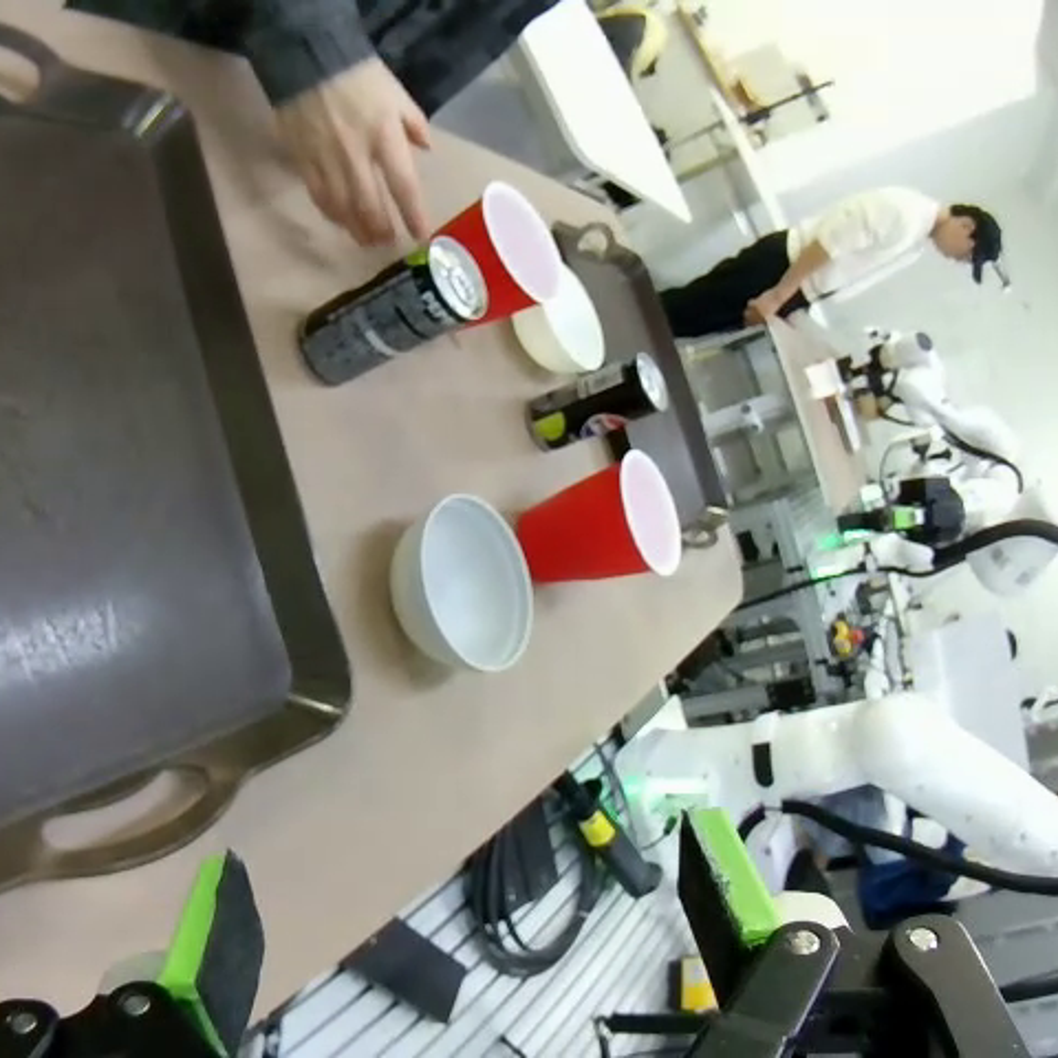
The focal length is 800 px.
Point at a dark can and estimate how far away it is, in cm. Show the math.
Pixel: (618, 395)
Opposite edges: (531, 434), (662, 375)
Apparent size = sqrt((662 - 531)^2 + (434 - 375)^2) = 144 px
Physical size: about 12.3 cm
Distance = focal length * physical size / apparent size = 800 * 12.3 / 144 = 68.3 cm
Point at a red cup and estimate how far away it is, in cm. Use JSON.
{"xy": [501, 230], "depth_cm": 49.6}
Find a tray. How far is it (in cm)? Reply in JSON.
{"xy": [25, 585], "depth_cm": 31.9}
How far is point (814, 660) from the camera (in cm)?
264.7
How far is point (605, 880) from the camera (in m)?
0.90
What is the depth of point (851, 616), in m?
2.75
